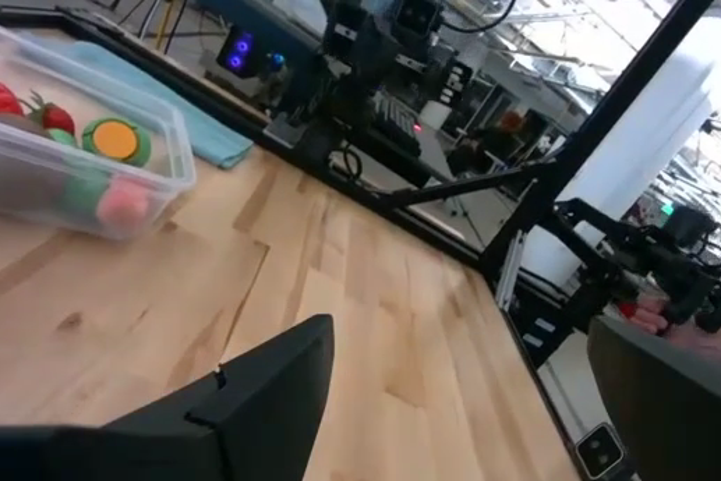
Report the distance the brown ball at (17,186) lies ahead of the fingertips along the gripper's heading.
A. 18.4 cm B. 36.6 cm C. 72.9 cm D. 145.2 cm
A
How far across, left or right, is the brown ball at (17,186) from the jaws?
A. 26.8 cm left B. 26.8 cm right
A
